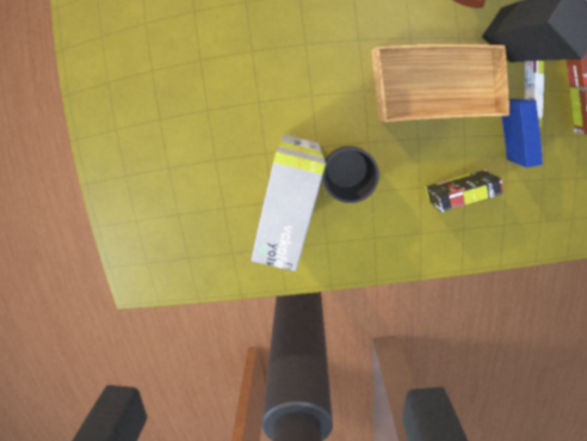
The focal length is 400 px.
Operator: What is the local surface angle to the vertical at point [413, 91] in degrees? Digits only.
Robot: 90
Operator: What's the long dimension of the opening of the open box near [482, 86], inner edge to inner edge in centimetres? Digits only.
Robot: 11
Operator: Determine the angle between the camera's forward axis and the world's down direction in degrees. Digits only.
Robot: 18
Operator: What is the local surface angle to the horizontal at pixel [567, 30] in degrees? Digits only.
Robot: 1
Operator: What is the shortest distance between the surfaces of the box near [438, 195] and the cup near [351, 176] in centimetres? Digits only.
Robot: 5
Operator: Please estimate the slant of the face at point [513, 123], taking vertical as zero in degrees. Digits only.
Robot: 0
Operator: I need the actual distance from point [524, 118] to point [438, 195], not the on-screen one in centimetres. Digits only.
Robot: 11
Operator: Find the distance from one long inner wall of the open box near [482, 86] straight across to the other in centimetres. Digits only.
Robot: 6
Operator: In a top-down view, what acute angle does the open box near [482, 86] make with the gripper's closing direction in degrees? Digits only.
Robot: 7
